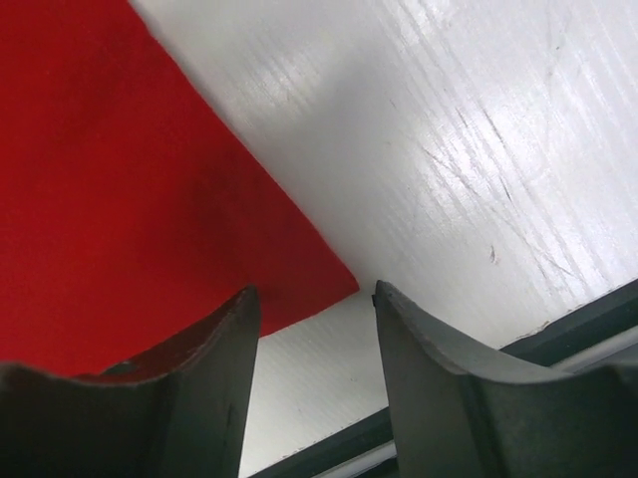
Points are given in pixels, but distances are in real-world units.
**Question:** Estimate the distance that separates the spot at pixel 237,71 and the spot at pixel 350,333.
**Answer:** 10.5 cm

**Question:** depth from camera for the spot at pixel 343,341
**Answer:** 16.0 cm

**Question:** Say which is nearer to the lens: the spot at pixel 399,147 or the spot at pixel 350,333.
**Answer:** the spot at pixel 399,147

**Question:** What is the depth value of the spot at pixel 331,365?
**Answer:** 16.7 cm

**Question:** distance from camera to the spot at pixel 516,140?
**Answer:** 12.3 cm

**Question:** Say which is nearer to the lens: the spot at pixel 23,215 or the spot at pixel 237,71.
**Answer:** the spot at pixel 237,71

